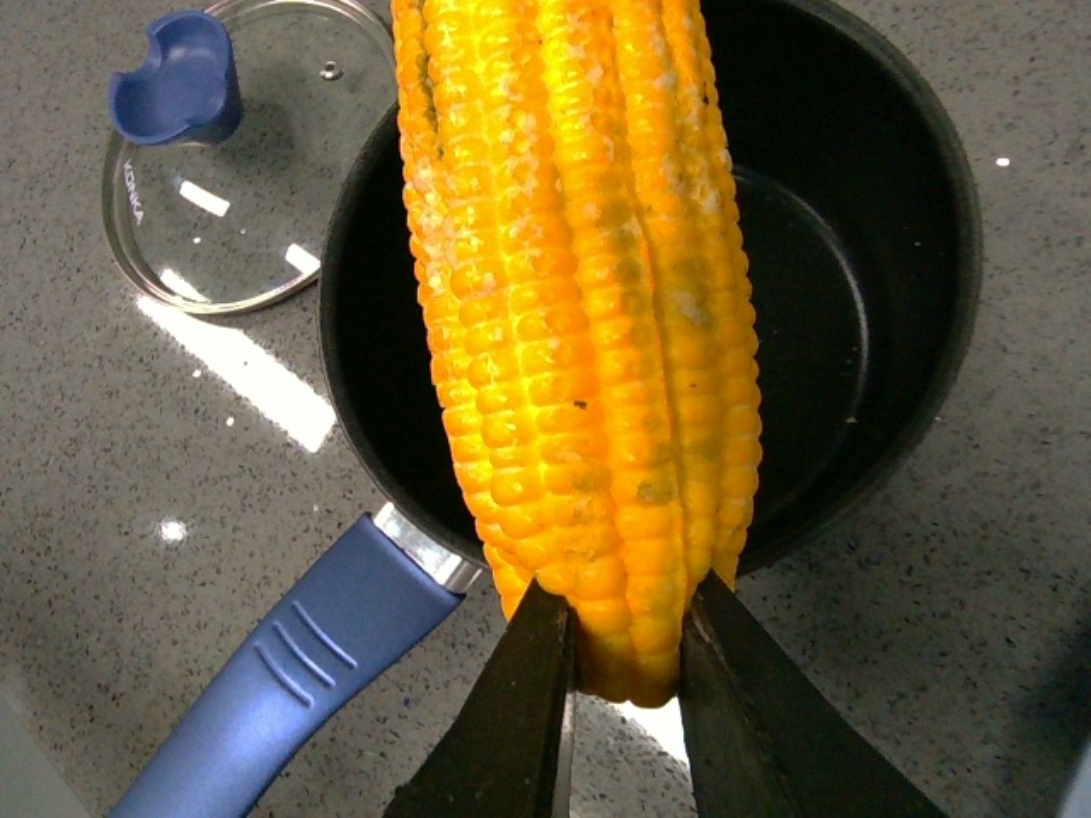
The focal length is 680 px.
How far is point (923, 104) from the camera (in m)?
0.163
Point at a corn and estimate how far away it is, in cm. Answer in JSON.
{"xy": [577, 247], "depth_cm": 8.6}
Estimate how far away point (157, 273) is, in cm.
32.3
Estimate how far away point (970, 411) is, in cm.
21.8
